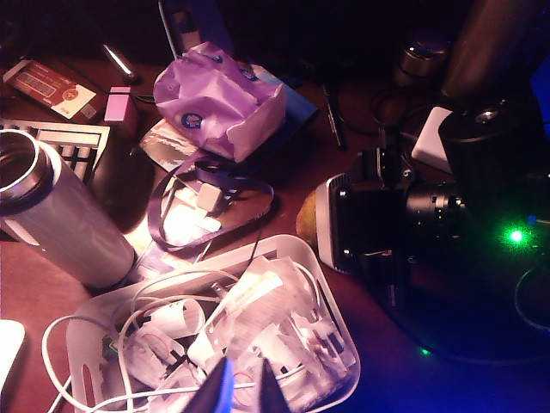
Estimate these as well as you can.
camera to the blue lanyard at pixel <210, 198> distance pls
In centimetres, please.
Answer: 45.9 cm
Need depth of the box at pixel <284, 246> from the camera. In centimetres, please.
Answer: 37.7 cm
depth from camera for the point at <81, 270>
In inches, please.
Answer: 14.8 in
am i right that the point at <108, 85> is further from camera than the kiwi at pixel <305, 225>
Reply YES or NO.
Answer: YES
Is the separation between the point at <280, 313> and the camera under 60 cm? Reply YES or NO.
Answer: YES
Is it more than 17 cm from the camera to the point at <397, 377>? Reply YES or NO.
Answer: YES
